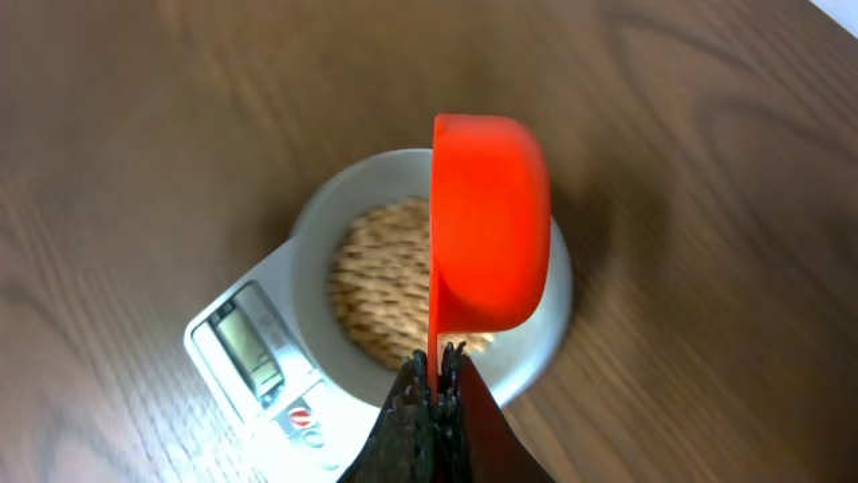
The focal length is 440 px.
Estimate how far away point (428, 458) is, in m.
0.062
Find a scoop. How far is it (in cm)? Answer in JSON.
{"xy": [489, 200], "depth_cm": 9.1}
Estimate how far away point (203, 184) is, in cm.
30.1
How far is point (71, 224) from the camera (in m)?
0.303
